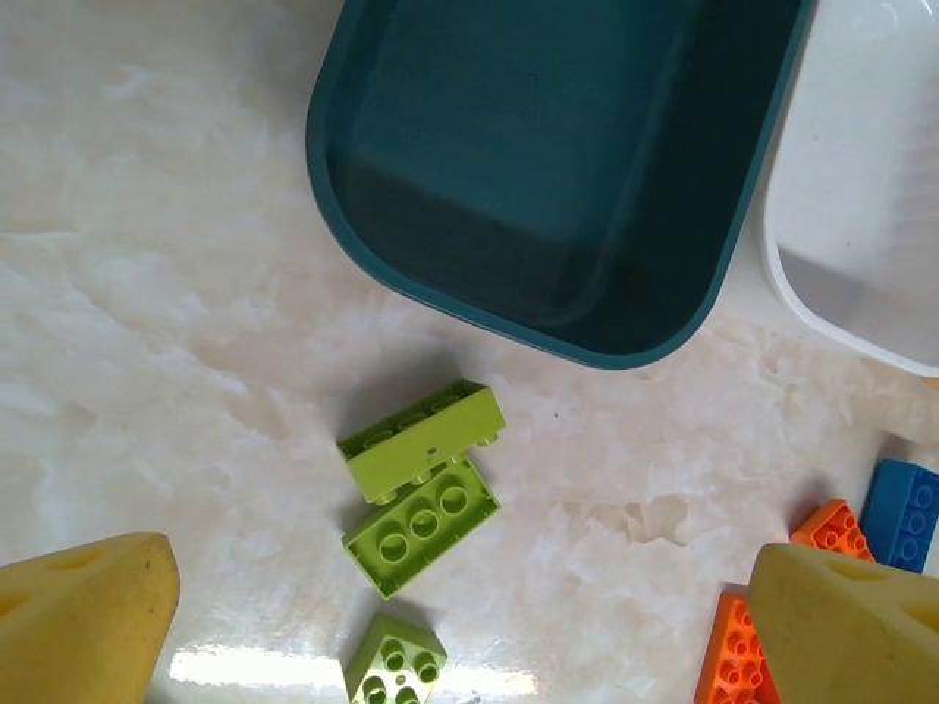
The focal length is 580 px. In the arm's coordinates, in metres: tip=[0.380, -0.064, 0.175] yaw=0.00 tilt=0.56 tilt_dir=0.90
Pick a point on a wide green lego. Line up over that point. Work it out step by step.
Wide green lego: pixel (396, 453)
Going straight down, the gripper lands at: (324, 429)
Gap right in the image ≈ 0.023 m
Gap up in the image ≈ -0.006 m
Image right, in the arm's axes = (cos(yaw), sin(yaw)) = (cos(0.00), sin(0.00)) = (1.000, 0.000)
Image up, in the arm's axes = (-sin(yaw), cos(yaw)) = (0.000, 1.000)
Move = gap right * image right + gap up * image up = 0.023 * (1.000, 0.000) + (-0.006) * (0.000, 1.000) = (0.023, -0.006) m
Target = tip + move = (0.380, -0.064) + (0.023, -0.006) = (0.403, -0.070) m
Distance to move = sqrt(0.023^2 + (-0.006)^2) = 0.024 m
Lined up to begin with (within 0.02 m)? 0.024 >= 0.02, so no
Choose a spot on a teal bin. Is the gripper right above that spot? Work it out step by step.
Teal bin: pixel (536, 167)
Going straight down, the gripper lands at: (324, 429)
Gap right in the image ≈ 0.094 m
Gap up in the image ≈ 0.118 m
Image right, in the arm's axes = (cos(yaw), sin(yaw)) = (cos(0.00), sin(0.00)) = (1.000, 0.000)
Image up, in the arm's axes = (-sin(yaw), cos(yaw)) = (0.000, 1.000)
Move = gap right * image right + gap up * image up = 0.094 * (1.000, 0.000) + 0.118 * (0.000, 1.000) = (0.094, 0.118) m
Target = tip + move = (0.380, -0.064) + (0.094, 0.118) = (0.474, 0.054) m
Distance to move = sqrt(0.094^2 + 0.118^2) = 0.151 m
Lined up (within 0.02 m)? 0.151 >= 0.02, so no
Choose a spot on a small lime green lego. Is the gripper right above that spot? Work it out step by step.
Small lime green lego: pixel (399, 660)
Going straight down, the gripper lands at: (324, 429)
Gap right in the image ≈ 0.028 m
Gap up in the image ≈ -0.095 m
Image right, in the arm's axes = (cos(yaw), sin(yaw)) = (cos(0.00), sin(0.00)) = (1.000, 0.000)
Image up, in the arm's axes = (-sin(yaw), cos(yaw)) = (0.000, 1.000)
Move = gap right * image right + gap up * image up = 0.028 * (1.000, 0.000) + (-0.095) * (0.000, 1.000) = (0.028, -0.095) m
Target = tip + move = (0.380, -0.064) + (0.028, -0.095) = (0.408, -0.159) m
Distance to move = sqrt(0.028^2 + (-0.095)^2) = 0.099 m
Lined up (within 0.02 m)? 0.099 >= 0.02, so no
